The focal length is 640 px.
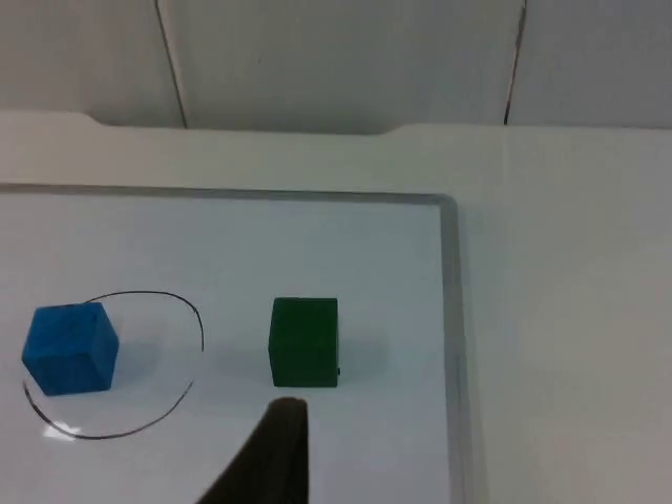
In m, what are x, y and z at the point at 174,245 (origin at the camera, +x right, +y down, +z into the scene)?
(-0.152, -0.024, 0.610)

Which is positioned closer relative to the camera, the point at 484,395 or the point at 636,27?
the point at 484,395

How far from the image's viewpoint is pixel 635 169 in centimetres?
67.0

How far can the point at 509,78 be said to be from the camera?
71.9cm

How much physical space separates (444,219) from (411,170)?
9.1 centimetres

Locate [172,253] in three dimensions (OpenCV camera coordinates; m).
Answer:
(-0.152, -0.016, 0.601)

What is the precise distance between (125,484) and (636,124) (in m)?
0.655

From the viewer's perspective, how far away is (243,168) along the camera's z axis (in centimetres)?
70.3

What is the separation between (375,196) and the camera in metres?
0.649

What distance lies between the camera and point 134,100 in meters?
0.795

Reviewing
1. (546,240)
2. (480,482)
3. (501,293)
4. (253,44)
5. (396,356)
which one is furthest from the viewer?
(253,44)

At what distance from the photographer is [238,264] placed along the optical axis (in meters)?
0.587

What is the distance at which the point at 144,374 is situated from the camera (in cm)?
50.2

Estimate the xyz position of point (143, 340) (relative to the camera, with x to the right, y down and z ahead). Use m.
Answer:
(-0.157, 0.058, 0.526)

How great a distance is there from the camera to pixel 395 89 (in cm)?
74.6

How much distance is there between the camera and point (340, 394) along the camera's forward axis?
481 mm

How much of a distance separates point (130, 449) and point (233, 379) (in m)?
0.088

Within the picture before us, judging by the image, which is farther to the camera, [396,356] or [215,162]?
[215,162]

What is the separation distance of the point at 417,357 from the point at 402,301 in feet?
0.198

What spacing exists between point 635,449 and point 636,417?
27mm

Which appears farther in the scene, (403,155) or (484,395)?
(403,155)

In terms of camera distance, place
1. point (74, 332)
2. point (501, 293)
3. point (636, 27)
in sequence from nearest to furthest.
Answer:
point (74, 332) < point (501, 293) < point (636, 27)

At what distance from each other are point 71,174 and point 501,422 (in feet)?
1.713
